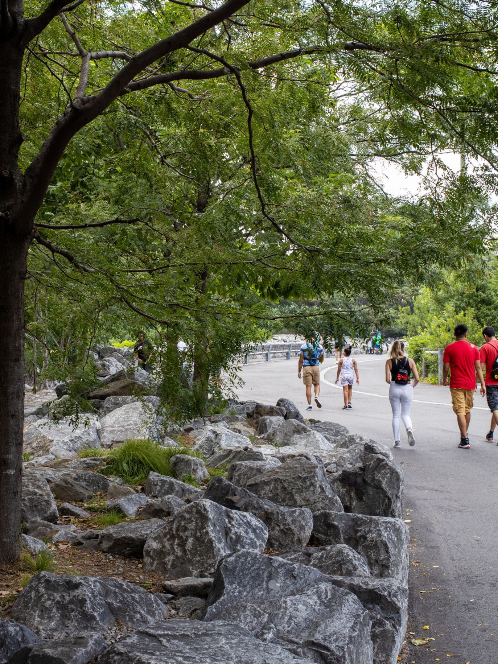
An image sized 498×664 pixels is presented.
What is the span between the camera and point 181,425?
703 centimetres

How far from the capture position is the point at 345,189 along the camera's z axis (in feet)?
39.7

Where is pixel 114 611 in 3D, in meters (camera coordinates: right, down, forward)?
(-0.78, 1.62, 4.20)

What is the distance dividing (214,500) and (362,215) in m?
3.19

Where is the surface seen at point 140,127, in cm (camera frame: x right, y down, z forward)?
(-96, -180, 664)

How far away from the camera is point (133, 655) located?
3.21 metres

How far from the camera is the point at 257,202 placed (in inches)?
275

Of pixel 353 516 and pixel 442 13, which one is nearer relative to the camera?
pixel 442 13

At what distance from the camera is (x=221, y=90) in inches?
253

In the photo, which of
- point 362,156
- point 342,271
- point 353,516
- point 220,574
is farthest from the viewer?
point 362,156

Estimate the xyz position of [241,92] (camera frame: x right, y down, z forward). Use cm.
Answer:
(-6, -183, 582)

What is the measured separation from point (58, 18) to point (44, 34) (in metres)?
0.26

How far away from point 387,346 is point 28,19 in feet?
200

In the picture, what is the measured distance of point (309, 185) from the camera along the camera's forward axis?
40.1ft

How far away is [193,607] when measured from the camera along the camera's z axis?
15.2ft

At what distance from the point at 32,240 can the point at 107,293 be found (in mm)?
707

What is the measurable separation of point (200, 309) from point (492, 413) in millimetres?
8265

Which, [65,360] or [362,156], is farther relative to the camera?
[362,156]

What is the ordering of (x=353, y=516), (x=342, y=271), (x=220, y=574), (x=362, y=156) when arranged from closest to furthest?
(x=220, y=574)
(x=342, y=271)
(x=353, y=516)
(x=362, y=156)

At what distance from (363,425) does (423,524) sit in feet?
25.4

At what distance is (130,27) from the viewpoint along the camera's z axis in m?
7.51

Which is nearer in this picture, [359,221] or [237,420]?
[359,221]

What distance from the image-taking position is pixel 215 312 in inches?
244
